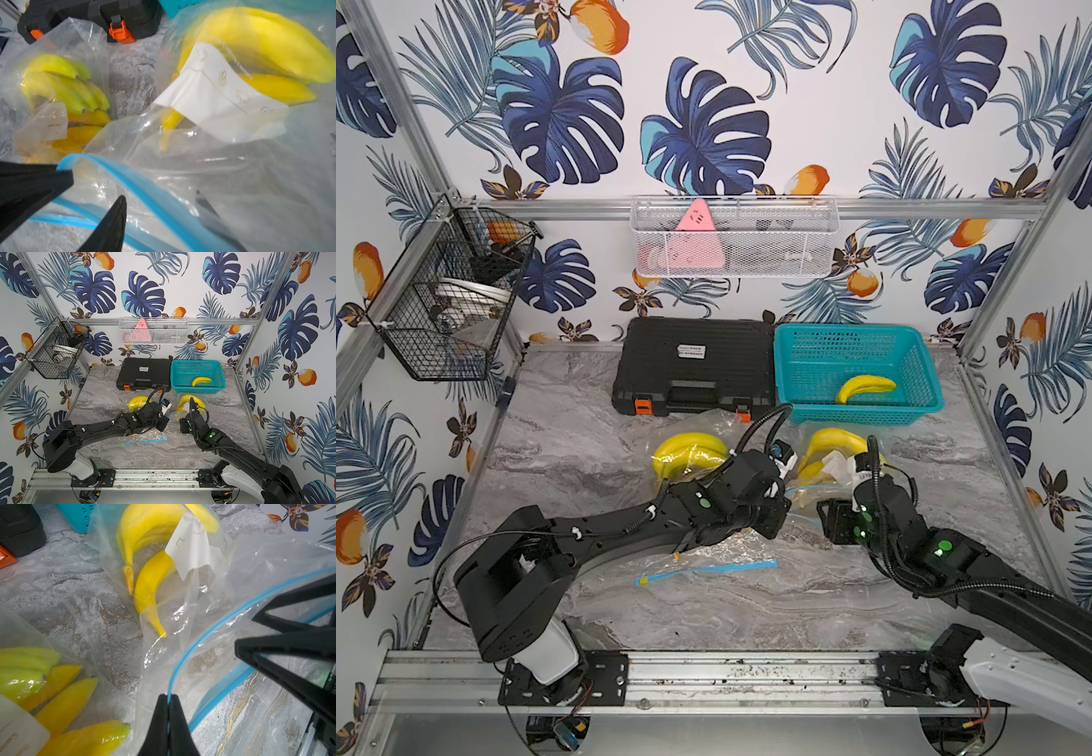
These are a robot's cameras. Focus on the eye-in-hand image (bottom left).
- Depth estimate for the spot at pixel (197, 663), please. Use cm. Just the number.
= 22.2
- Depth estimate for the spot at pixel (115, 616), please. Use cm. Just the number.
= 21.4
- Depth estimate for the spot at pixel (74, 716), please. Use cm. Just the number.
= 15.6
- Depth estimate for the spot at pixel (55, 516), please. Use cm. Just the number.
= 23.5
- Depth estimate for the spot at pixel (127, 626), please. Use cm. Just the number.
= 21.4
